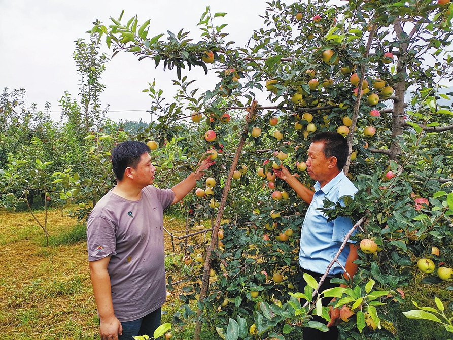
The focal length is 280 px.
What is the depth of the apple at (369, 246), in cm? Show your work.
Endpoints: (359, 245), (377, 246)
Actual size ~ 6.8 cm
Size in pixels = sqrt((377 - 359)**2 + (246 - 245)**2) = 18 px
Depth = focal length * actual size / size in pixels = 280 * 6.8 / 18 = 105.8 cm
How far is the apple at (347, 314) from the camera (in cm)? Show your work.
Endpoints: (350, 308), (341, 319)
Actual size ~ 5.2 cm
Size in pixels = sqrt((350 - 341)**2 + (319 - 308)**2) = 14 px
Depth = focal length * actual size / size in pixels = 280 * 5.2 / 14 = 104.0 cm
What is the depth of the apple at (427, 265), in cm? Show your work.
Endpoints: (417, 265), (435, 265)
Actual size ~ 7.1 cm
Size in pixels = 435 - 417 = 18 px
Depth = focal length * actual size / size in pixels = 280 * 7.1 / 18 = 110.4 cm
